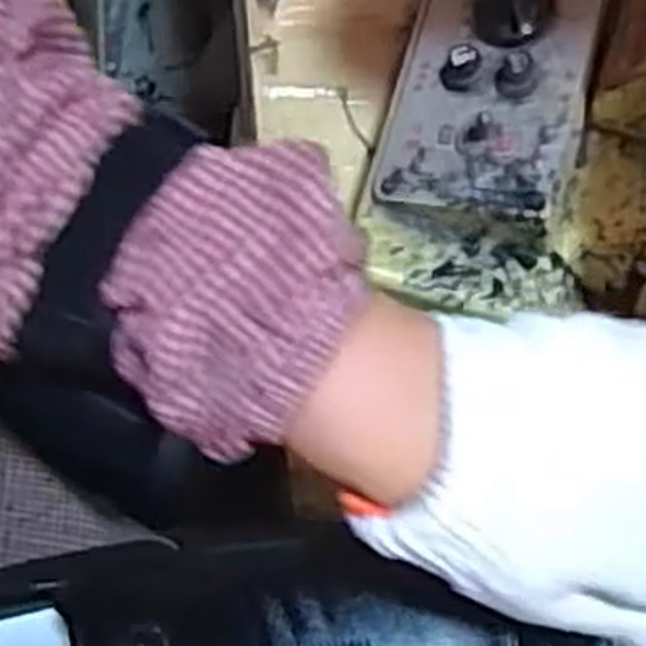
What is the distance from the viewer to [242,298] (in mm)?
303

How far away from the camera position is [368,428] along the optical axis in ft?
1.022

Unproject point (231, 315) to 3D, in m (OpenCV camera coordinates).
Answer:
(-0.024, -0.002, 0.303)

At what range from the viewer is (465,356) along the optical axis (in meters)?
0.322

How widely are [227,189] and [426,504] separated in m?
0.102

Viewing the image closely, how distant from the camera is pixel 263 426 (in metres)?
0.313

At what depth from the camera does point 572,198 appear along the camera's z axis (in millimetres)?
451

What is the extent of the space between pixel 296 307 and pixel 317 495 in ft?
0.567

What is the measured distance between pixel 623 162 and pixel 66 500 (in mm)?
264

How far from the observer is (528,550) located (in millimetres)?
304

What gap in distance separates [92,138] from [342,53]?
0.238 meters

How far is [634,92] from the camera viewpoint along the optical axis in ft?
1.451

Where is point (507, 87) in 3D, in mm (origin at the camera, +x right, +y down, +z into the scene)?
(68, -86, 441)

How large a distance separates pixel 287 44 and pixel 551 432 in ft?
0.935

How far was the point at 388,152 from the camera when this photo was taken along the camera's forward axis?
44.3 cm

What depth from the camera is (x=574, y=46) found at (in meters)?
0.445

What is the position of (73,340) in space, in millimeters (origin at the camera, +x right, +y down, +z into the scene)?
(-73, 5, 327)

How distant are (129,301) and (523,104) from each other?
198 millimetres
